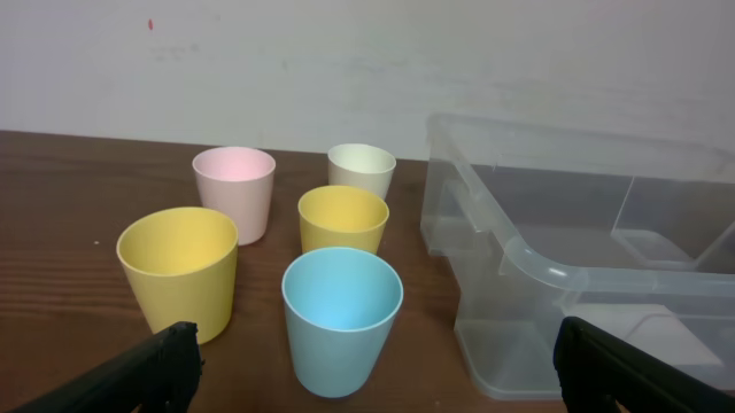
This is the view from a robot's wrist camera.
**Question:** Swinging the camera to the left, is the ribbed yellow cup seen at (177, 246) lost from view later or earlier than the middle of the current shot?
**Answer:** Later.

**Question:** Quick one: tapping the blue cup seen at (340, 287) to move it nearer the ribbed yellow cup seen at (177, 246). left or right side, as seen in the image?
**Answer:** Right.

